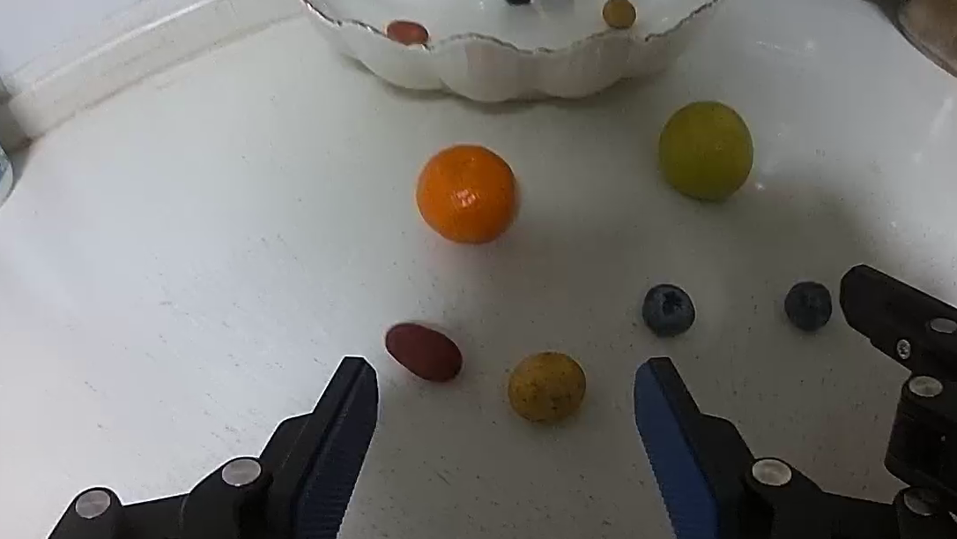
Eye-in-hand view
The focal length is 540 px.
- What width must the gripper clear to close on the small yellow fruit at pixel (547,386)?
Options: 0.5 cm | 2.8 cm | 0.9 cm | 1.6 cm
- 2.8 cm
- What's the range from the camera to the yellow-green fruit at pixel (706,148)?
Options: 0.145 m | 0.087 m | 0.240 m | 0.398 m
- 0.240 m
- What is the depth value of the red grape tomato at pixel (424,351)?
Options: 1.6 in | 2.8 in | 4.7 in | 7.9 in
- 7.9 in
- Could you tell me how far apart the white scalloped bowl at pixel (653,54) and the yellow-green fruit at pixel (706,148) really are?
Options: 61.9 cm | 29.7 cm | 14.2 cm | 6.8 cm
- 6.8 cm
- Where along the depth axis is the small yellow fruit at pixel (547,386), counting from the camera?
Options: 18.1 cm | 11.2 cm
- 18.1 cm
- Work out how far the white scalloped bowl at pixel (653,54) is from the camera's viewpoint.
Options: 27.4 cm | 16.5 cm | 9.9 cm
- 27.4 cm
